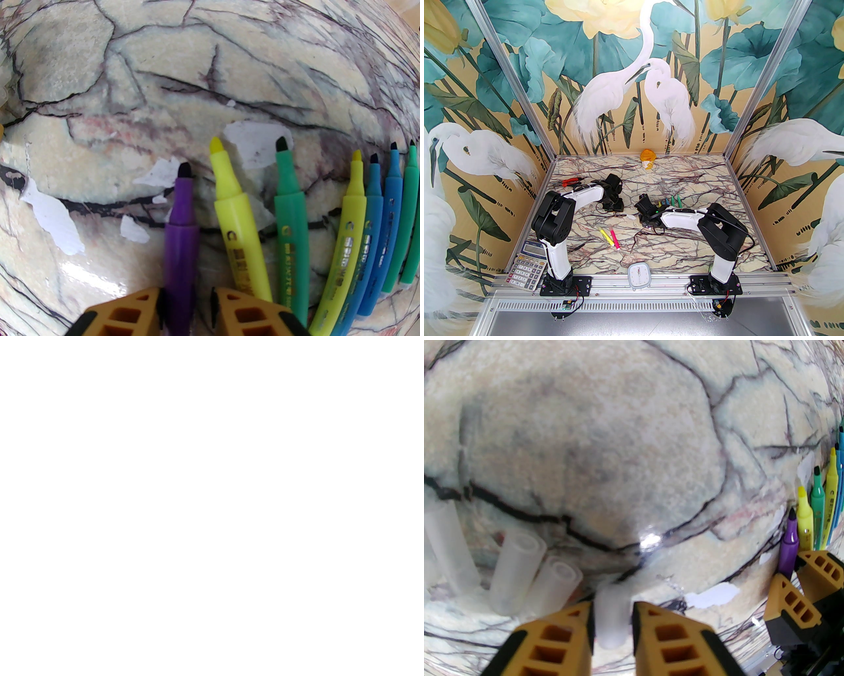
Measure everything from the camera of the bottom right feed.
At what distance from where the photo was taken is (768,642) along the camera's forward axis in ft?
0.752

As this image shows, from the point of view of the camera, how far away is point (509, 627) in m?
0.090

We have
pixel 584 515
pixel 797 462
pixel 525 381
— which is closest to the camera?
pixel 525 381

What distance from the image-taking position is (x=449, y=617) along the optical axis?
3.14 inches

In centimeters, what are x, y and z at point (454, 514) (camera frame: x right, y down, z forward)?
(-6.2, 0.5, 6.7)

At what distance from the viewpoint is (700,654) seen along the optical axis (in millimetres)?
48

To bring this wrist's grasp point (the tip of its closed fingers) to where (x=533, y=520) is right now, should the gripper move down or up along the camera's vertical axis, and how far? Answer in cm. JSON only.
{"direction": "up", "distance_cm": 3.9}

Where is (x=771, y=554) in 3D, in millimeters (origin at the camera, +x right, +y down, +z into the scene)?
(115, 39, 124)

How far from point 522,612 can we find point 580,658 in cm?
5.0

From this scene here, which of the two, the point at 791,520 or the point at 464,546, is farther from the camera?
the point at 791,520

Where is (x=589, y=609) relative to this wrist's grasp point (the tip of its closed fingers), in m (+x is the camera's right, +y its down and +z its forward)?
(-0.005, -0.003, -0.012)

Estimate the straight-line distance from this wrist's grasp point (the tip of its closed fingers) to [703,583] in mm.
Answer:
58

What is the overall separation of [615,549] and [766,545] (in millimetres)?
107

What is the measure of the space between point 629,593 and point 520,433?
3.08 inches

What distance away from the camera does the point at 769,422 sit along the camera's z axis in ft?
0.287

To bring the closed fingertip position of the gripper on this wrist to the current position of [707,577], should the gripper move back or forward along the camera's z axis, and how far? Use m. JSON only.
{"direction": "forward", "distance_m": 0.017}

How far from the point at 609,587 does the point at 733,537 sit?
0.070 m

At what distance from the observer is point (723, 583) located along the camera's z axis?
11.6cm

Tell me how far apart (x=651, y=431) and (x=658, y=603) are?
0.086 metres

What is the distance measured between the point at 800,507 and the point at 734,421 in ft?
0.284

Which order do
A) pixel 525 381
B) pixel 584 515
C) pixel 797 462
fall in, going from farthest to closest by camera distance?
1. pixel 797 462
2. pixel 584 515
3. pixel 525 381

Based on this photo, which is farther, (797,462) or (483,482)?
(797,462)

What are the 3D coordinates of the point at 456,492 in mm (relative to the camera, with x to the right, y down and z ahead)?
(-59, -3, 65)

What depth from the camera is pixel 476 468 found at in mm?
64

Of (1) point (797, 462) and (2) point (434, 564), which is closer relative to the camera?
(2) point (434, 564)

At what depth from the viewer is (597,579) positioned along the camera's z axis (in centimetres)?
9.1

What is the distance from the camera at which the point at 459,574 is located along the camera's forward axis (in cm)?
7.4
